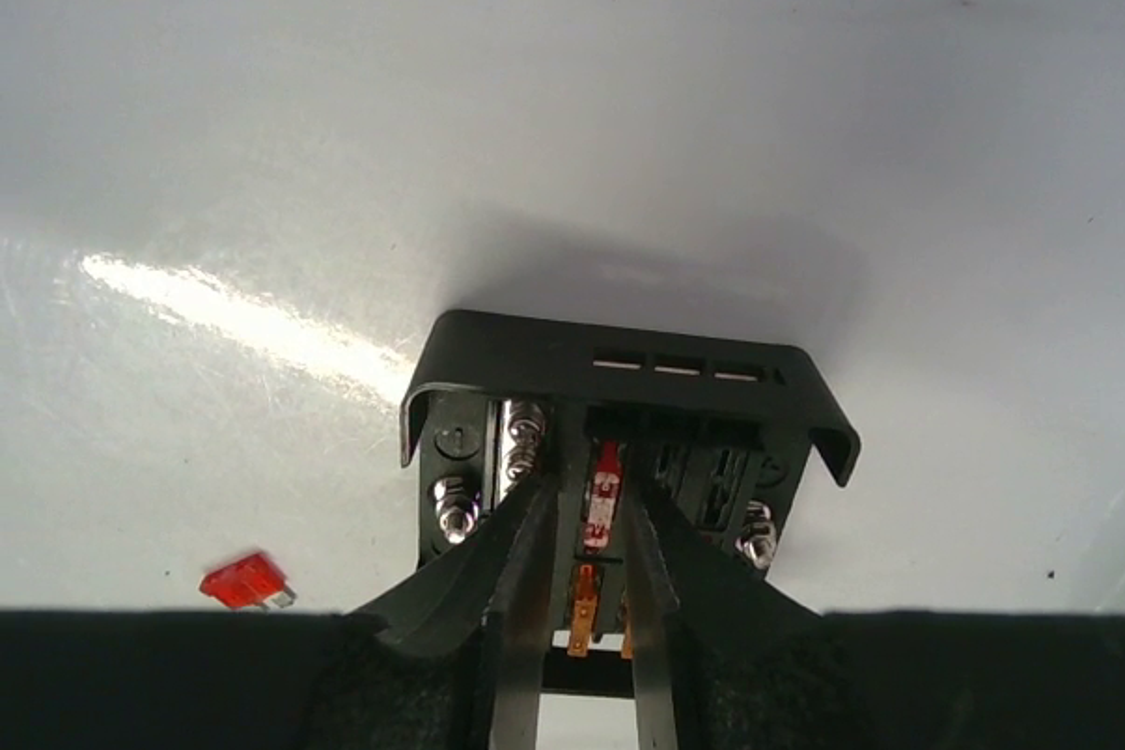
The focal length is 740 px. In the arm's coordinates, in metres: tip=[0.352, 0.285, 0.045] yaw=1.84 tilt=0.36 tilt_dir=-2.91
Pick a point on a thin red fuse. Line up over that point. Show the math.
Thin red fuse: at (607, 472)
Going straight down, the gripper lands at: (574, 481)
Error right in the image ≈ 0.007 m
Error up in the image ≈ 0.002 m
Image right, in the arm's axes = (cos(yaw), sin(yaw)) = (cos(1.84), sin(1.84)) = (-0.266, 0.964)
Image up, in the arm's axes = (-sin(yaw), cos(yaw)) = (-0.964, -0.266)
Move = error right × image right + error up × image up = 0.007 × (-0.266, 0.964) + 0.002 × (-0.964, -0.266) = (-0.004, 0.006) m
Goal = tip + move = (0.352, 0.285) + (-0.004, 0.006) = (0.348, 0.291) m
Length of the move = √((-0.004)² + 0.006²) = 0.007 m
Lined up to begin with (within 0.02 m)? 0.007 < 0.02, so yes
